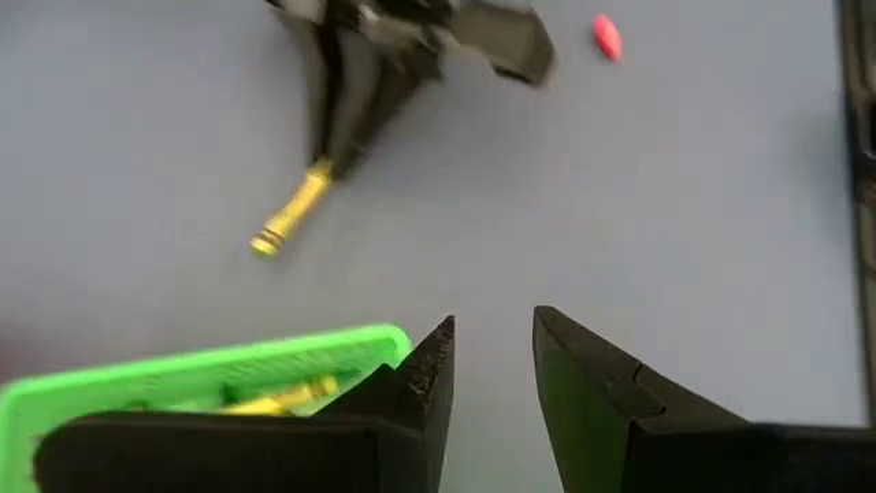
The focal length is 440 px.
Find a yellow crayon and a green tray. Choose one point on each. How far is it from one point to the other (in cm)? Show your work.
Yellow crayon: at (278, 228), depth: about 23.2 cm
Green tray: at (181, 382), depth: about 18.5 cm
Difference in the image plane: about 7.1 cm
Depth difference = 23.2 - 18.5 = 4.7 cm
Total distance = sqrt(difference in the image plane^2 + depth difference^2) = sqrt(7.1^2 + 4.7^2) = 8.5 cm
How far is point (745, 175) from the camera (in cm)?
26.5
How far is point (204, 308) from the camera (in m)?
0.228
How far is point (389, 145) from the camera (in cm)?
25.9
